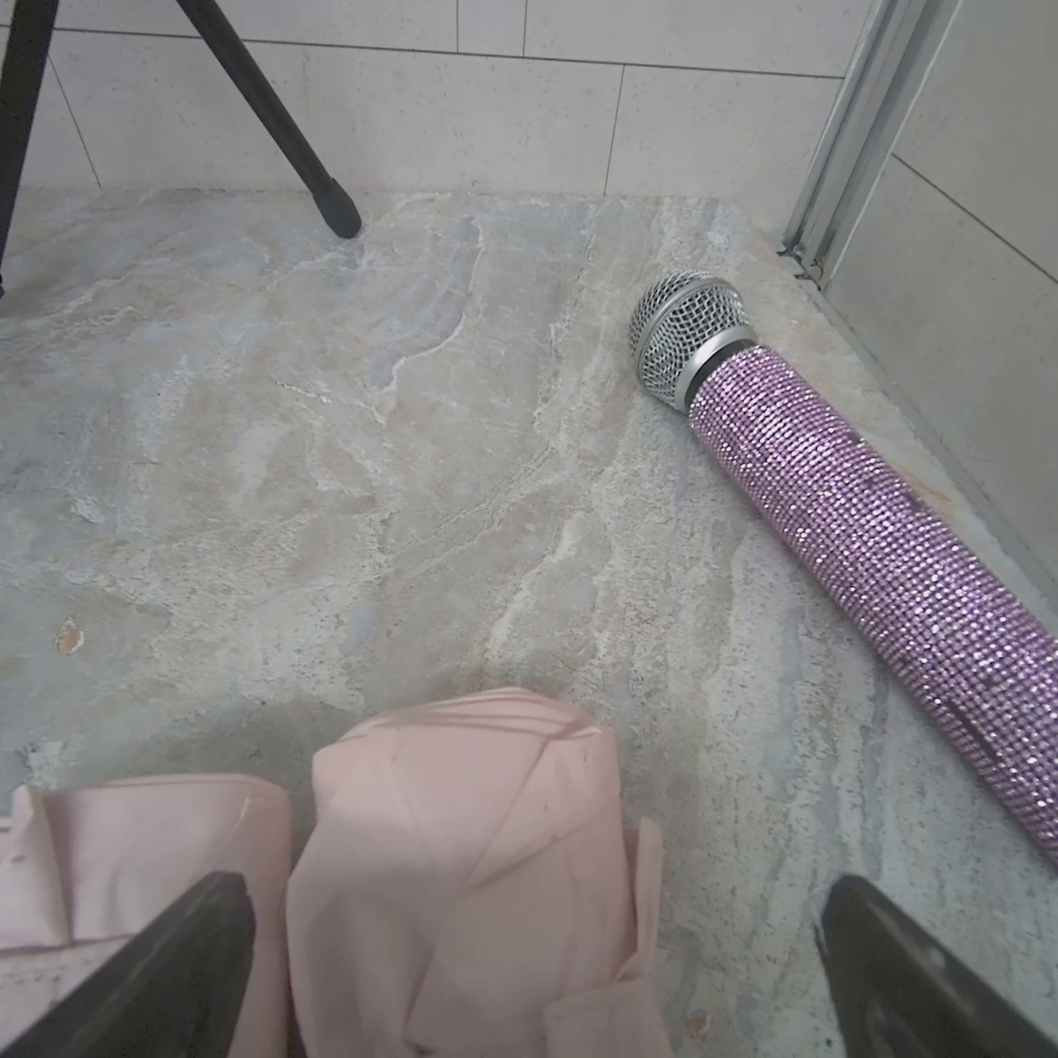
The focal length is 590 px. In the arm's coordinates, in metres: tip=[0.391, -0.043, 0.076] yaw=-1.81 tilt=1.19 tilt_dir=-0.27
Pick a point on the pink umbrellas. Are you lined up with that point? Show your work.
Pink umbrellas: pixel (458, 852)
Where the gripper would land if lowered vertically: (513, 971)
Gap right in the picture ~ -0.013 m
Gap up in the picture ~ 0.011 m
Picture right, in the arm's axes = (cos(yaw), sin(yaw)) = (cos(-1.81), sin(-1.81)) = (-0.237, -0.972)
Picture up, in the arm's axes = (-sin(yaw), cos(yaw)) = (0.972, -0.237)
Move = gap right * picture right + gap up * picture up = -0.013 * (-0.237, -0.972) + 0.011 * (0.972, -0.237) = (0.014, 0.010) m
Goal = tip + move = (0.391, -0.043) + (0.014, 0.010) = (0.405, -0.033) m
Distance to move = sqrt(0.014**2 + 0.010**2) = 0.017 m
Lined up (within 0.02 m)? 0.017 < 0.02, so yes
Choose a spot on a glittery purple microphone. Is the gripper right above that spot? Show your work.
Glittery purple microphone: pixel (898, 587)
Where the gripper would land if lowered vertically: (513, 971)
Gap right in the picture ~ 0.114 m
Gap up in the picture ~ 0.090 m
Picture right, in the arm's axes = (cos(yaw), sin(yaw)) = (cos(-1.81), sin(-1.81)) = (-0.237, -0.972)
Picture up, in the arm's axes = (-sin(yaw), cos(yaw)) = (0.972, -0.237)
Move = gap right * picture right + gap up * picture up = 0.114 * (-0.237, -0.972) + 0.090 * (0.972, -0.237) = (0.060, -0.132) m
Goal = tip + move = (0.391, -0.043) + (0.060, -0.132) = (0.451, -0.175) m
Distance to move = sqrt(0.060**2 + (-0.132)**2) = 0.145 m
Lined up (within 0.02 m)? 0.145 >= 0.02, so no
